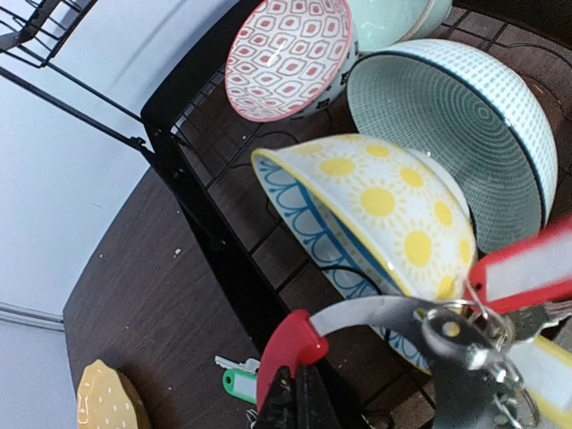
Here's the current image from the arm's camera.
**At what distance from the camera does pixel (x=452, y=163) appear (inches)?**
Looks like 5.6 in.

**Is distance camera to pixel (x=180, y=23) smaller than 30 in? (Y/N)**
Y.

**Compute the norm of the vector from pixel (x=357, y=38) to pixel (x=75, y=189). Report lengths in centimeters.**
About 41.2 cm apart.

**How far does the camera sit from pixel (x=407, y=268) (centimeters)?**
I'd estimate 7.0 cm.

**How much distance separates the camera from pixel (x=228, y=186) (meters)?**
That's 0.287 m.

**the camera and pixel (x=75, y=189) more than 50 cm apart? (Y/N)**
N.

